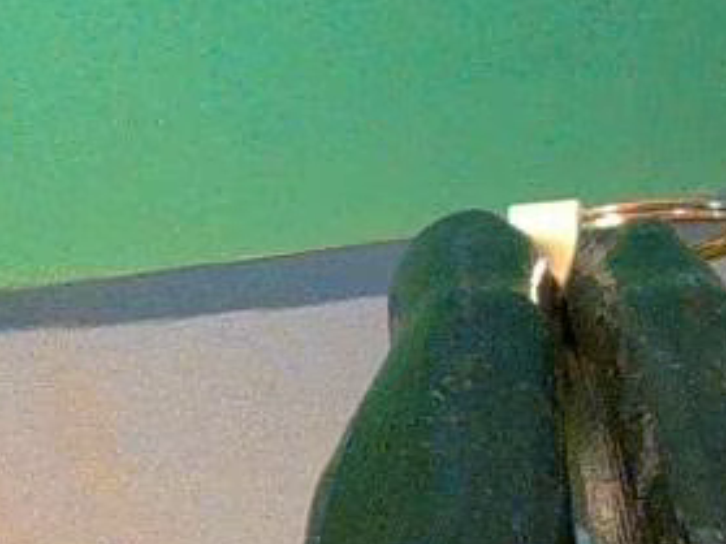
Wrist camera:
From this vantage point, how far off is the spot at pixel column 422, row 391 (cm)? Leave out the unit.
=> 6.9
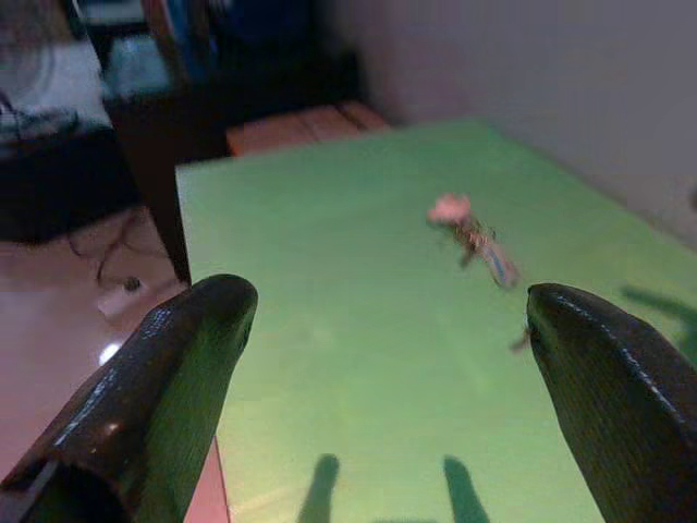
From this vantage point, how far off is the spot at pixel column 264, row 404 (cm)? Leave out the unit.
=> 30.6
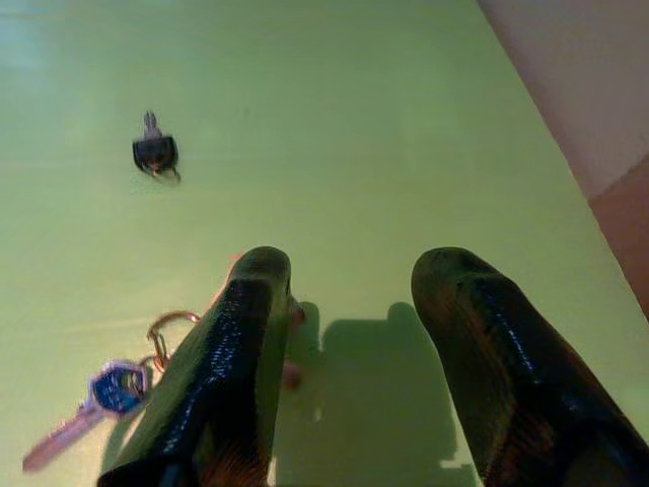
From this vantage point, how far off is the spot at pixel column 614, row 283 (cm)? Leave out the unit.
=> 20.1
